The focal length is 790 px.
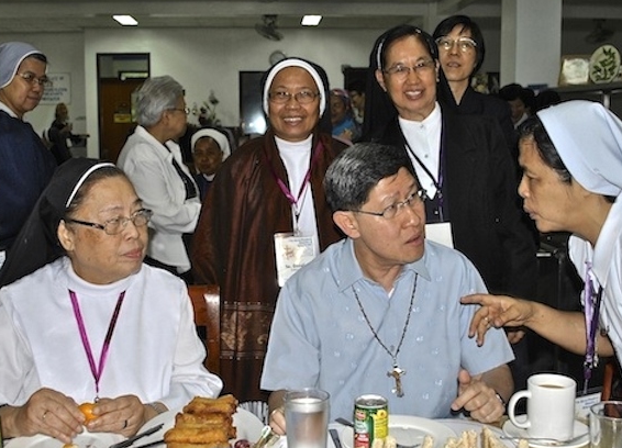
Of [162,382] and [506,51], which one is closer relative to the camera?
[162,382]

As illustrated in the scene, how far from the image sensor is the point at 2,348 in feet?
7.53

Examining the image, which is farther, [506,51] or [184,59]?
[184,59]

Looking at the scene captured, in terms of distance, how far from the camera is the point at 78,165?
237 cm

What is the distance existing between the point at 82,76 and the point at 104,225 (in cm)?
1766

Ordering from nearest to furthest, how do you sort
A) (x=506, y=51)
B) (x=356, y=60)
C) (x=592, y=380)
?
(x=592, y=380), (x=506, y=51), (x=356, y=60)

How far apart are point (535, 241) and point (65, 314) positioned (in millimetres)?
2146

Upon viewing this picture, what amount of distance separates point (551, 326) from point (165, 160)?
132 inches

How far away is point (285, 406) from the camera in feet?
5.84

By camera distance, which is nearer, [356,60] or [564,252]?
[564,252]

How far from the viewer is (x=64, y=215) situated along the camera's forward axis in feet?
7.67

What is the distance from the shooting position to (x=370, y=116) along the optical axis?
3.66 meters

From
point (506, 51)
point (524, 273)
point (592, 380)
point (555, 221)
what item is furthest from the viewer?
point (506, 51)

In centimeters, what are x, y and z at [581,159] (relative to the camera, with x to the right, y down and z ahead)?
(71, -17, 206)

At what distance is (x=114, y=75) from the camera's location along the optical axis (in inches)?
723

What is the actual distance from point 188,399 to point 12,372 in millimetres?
508

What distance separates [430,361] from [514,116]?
582cm

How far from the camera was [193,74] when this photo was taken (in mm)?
18364

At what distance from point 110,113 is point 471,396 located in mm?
17722

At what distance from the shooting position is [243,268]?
352 cm

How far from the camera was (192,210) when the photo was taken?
17.7 ft

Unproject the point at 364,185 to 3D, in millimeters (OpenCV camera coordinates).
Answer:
(162, -118, 2391)

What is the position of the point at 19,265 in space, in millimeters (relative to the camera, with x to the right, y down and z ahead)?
(-885, 125, 2432)
